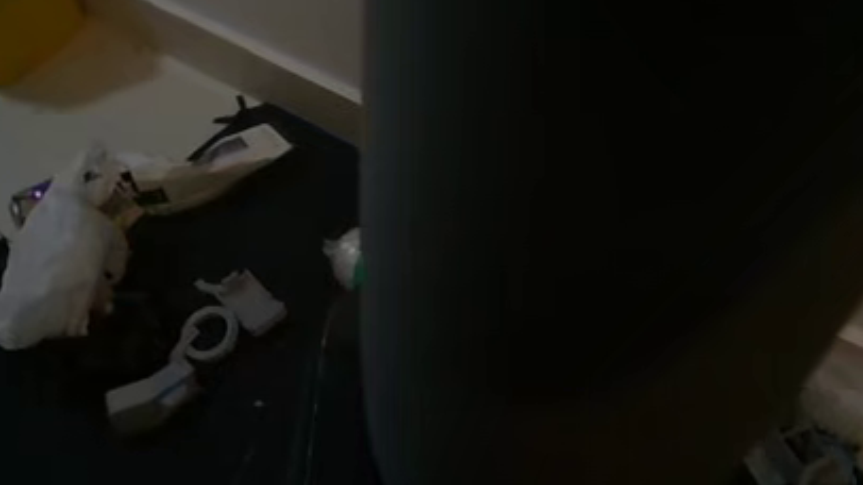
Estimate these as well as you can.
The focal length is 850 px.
Is the white bag at [71, 254] more than 0.043 meters in width? Return a boolean.
True
Which horizontal direction must the white bag at [71, 254] itself travel to be centred in the picture?
right
